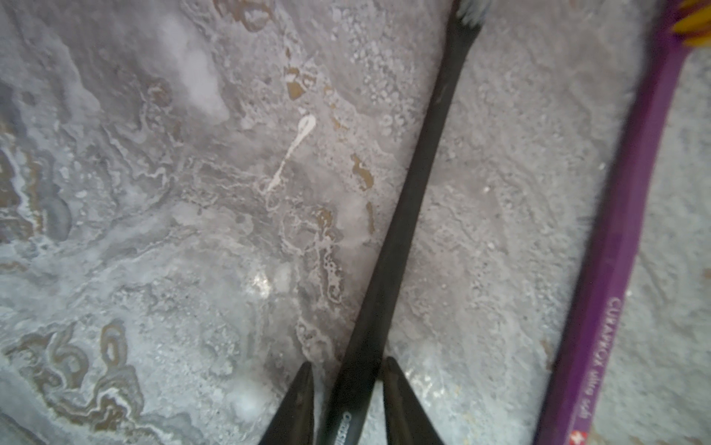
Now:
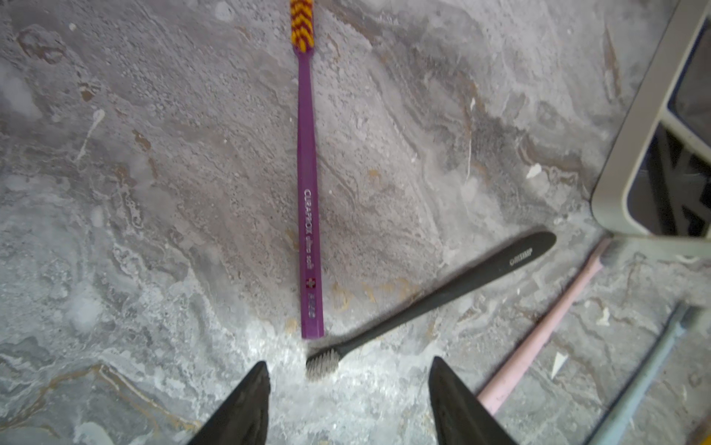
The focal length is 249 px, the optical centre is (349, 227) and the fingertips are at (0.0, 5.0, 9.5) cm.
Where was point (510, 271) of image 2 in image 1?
out of view
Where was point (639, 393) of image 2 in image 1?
out of view
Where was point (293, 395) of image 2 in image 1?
out of view
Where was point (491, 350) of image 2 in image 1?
out of view
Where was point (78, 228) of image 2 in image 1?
[256, 289]
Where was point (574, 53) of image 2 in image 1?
out of view
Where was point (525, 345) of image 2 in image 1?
out of view
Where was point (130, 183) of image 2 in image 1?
[334, 236]
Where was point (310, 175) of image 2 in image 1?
[623, 270]
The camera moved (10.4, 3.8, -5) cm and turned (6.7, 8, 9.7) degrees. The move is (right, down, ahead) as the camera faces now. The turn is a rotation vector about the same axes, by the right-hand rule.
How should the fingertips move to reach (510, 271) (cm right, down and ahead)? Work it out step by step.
In image 1: out of view, so can't triangulate
Depth by eye ≈ 16.4 cm
Right of the camera ≈ 10.6 cm
Down from the camera ≈ 2.7 cm
Offset = (right, down, depth) − fingertips = (10.6, 2.7, 16.4) − (0.0, 5.0, 9.5) = (10.6, -2.3, 6.9) cm
If I closed now, would that point be between the fingertips? no
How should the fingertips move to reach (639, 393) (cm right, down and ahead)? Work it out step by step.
In image 1: out of view, so can't triangulate
Depth by eye ≈ 18.5 cm
Right of the camera ≈ 21.7 cm
Down from the camera ≈ 11.5 cm
Offset = (right, down, depth) − fingertips = (21.7, 11.5, 18.5) − (0.0, 5.0, 9.5) = (21.7, 6.5, 9.0) cm
If I closed now, would that point be between the fingertips? no
